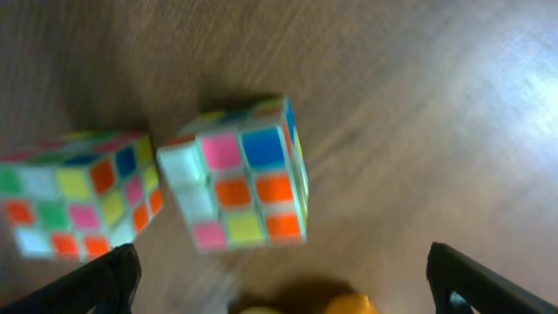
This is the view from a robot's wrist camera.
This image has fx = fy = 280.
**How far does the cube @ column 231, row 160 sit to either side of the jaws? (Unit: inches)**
0.7 inches left

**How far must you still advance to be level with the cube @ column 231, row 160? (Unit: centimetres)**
3.5 centimetres

